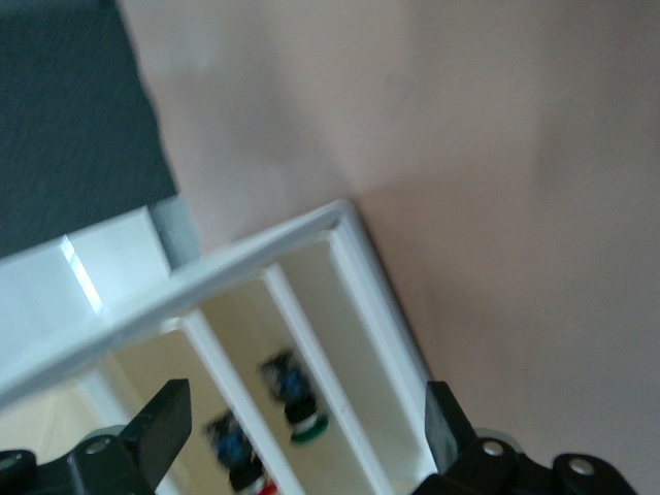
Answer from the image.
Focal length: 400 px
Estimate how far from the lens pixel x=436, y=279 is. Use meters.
Around 0.306 m.

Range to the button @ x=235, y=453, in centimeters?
32.2 cm or so.

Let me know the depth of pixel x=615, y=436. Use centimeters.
24.4 cm, roughly.

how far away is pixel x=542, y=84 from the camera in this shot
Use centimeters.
About 19.1 cm.

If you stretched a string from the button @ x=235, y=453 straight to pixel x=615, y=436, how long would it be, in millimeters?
Around 269 mm.

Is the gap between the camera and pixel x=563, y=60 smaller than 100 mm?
No

